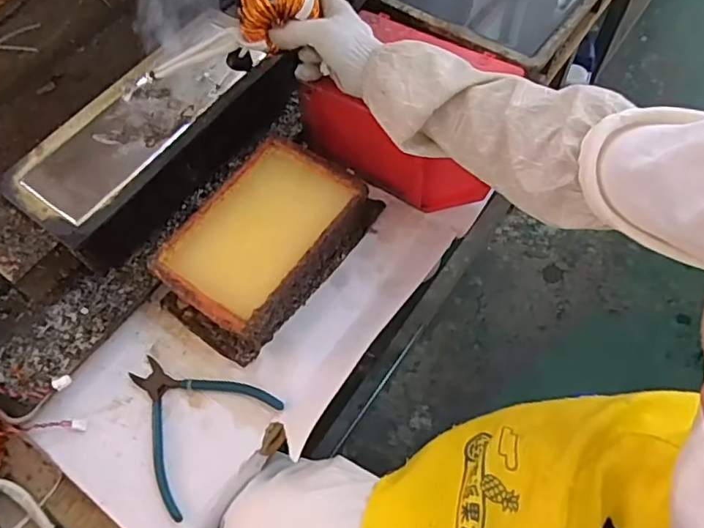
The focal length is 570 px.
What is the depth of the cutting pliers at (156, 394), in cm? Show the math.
Edge pixels: (277, 398), (170, 516)
True span across the line of sight ~ 14.9 cm
Span in pixels = sqrt((277 - 170)**2 + (516 - 398)**2) = 159 px
Distance = focal length * true span / span in pixels = 570 * 14.9 / 159 = 53.4 cm
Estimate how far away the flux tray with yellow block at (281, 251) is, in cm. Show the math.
Edge pixels: (333, 163), (186, 326)
True span across the line of sight ~ 22.9 cm
Span in pixels = sqrt((333 - 186)**2 + (326 - 163)**2) = 219 px
Distance = focal length * true span / span in pixels = 570 * 22.9 / 219 = 59.6 cm
